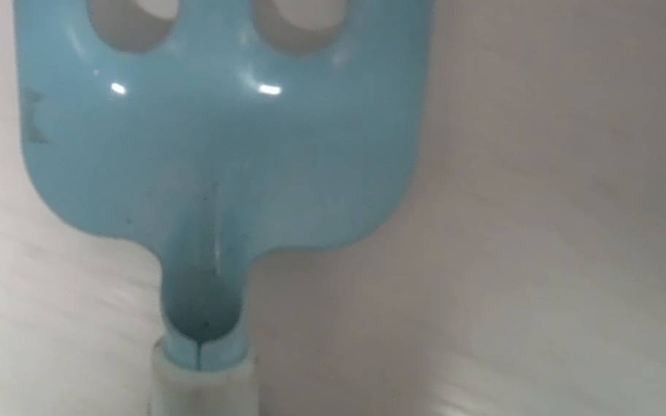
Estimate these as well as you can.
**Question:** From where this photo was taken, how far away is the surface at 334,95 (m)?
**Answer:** 0.078 m

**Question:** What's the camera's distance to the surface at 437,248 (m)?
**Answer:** 0.091 m

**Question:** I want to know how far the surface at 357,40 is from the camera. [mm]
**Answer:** 77 mm

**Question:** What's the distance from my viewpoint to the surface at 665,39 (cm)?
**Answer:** 8.6 cm

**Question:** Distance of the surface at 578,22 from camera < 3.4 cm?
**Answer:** no

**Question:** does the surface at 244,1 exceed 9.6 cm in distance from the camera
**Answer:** no

